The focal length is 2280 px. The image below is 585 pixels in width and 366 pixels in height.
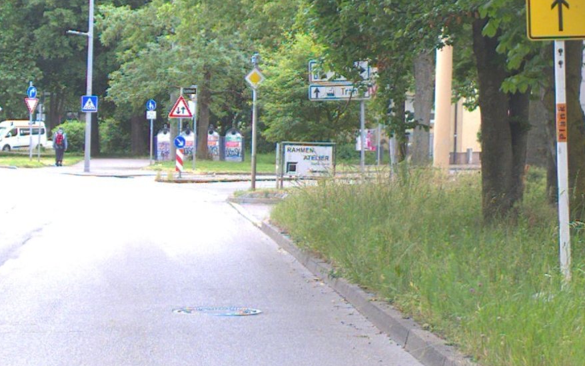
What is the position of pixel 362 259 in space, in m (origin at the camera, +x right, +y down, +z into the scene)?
(0.74, 0.79, 24.14)

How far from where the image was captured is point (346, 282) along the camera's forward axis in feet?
78.5

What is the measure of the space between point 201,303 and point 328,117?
35.8m

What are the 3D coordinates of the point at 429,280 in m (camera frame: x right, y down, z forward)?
(1.16, 0.82, 19.46)

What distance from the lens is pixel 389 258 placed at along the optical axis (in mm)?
22159

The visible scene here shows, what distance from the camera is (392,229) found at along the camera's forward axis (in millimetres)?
23708

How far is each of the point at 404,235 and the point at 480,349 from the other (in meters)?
8.41

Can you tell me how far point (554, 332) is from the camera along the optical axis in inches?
477

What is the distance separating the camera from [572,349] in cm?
1176

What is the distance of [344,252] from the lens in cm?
2583

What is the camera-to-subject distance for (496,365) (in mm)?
14047

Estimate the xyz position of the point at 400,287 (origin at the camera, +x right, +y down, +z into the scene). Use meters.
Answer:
(0.93, 0.90, 19.79)

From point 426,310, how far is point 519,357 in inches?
188

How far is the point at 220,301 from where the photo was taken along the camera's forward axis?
21.5 meters

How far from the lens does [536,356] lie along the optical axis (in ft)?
40.8
